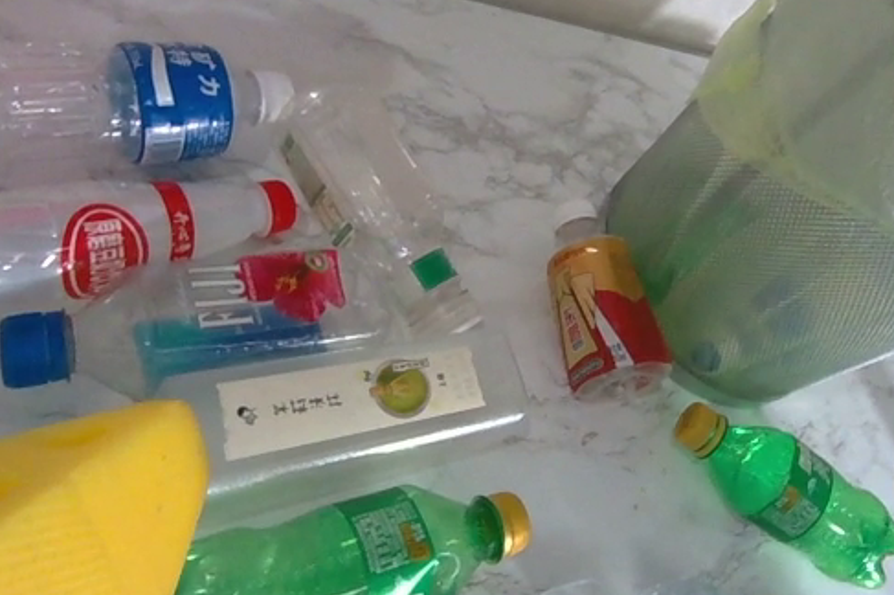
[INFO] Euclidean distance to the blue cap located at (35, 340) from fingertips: 28.6 cm
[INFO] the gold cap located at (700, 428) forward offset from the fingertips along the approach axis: 26.6 cm
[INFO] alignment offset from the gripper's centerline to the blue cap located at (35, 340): left 21.1 cm and down 11.3 cm
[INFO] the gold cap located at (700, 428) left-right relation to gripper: right
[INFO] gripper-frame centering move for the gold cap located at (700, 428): right 9.3 cm and down 26.9 cm
